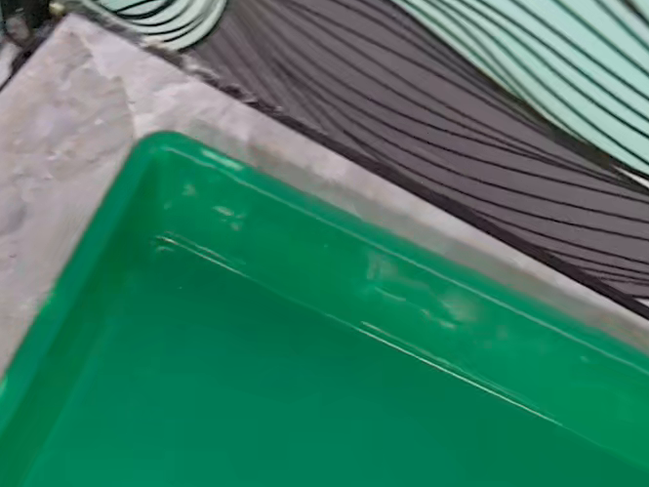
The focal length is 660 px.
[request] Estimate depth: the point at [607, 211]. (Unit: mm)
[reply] About 431 millimetres.
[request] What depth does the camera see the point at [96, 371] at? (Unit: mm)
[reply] About 300 millimetres.
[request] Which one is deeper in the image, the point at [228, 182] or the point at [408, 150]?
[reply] The point at [408, 150].
